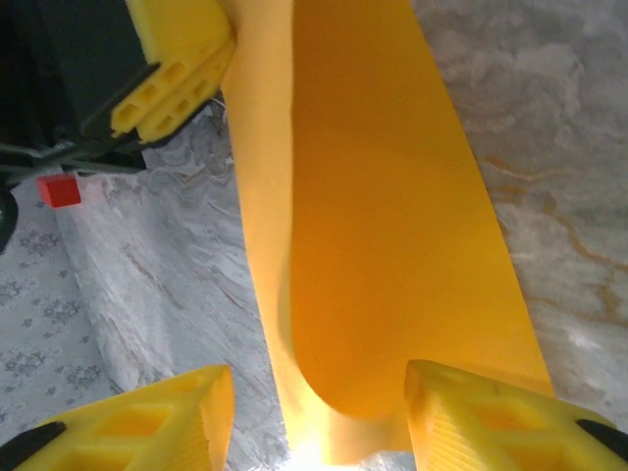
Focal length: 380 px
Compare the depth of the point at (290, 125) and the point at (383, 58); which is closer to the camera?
the point at (383, 58)
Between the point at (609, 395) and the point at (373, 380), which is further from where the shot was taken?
the point at (373, 380)
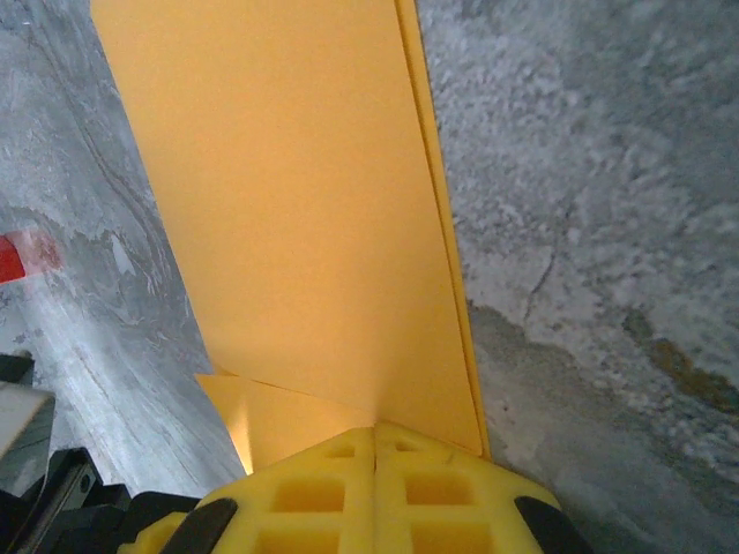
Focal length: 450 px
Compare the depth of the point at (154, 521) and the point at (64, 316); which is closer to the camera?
the point at (154, 521)
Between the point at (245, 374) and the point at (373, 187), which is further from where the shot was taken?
the point at (245, 374)
